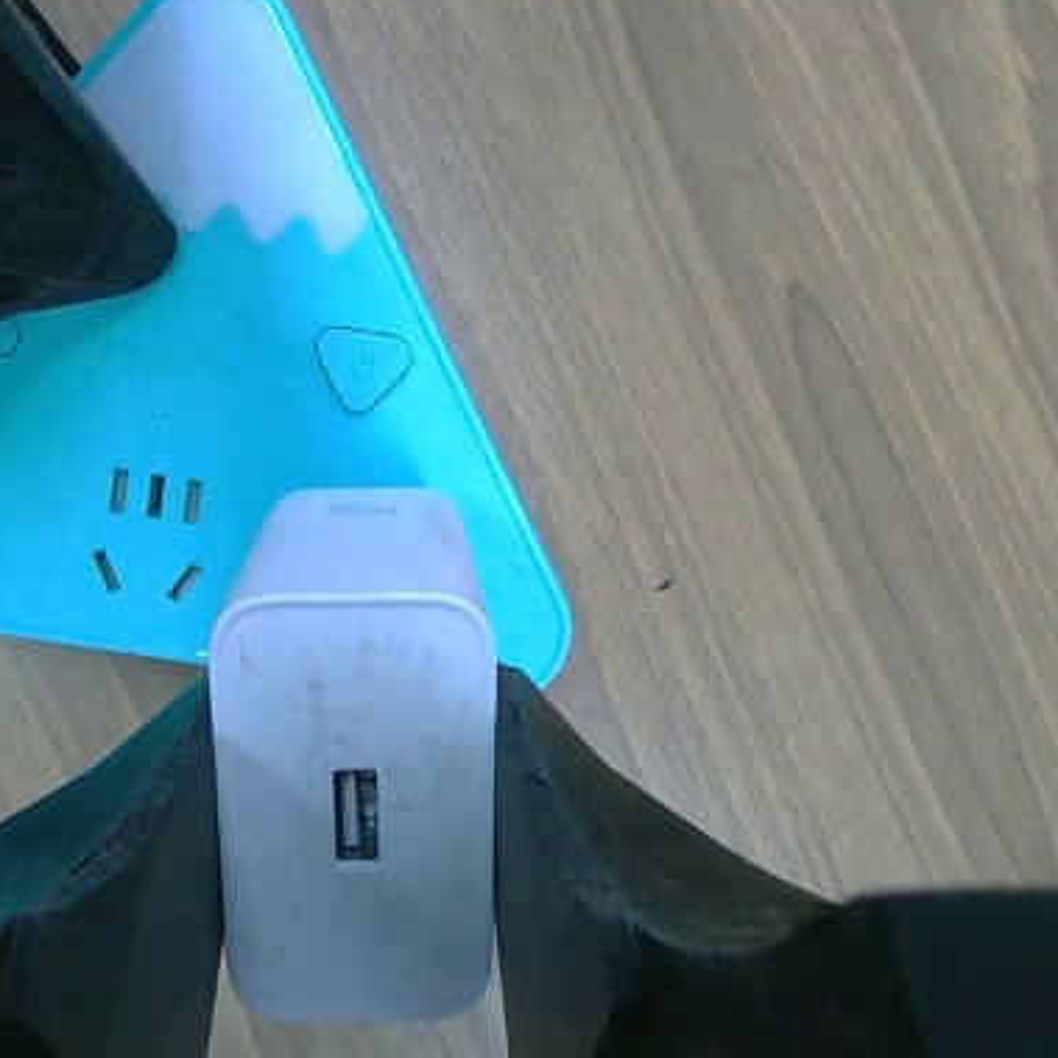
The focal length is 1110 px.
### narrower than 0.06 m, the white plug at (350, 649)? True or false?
true

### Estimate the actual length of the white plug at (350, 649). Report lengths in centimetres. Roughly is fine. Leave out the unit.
7

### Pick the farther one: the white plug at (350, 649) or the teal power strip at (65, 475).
teal power strip

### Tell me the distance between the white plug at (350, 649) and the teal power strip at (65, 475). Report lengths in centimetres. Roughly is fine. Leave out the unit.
9

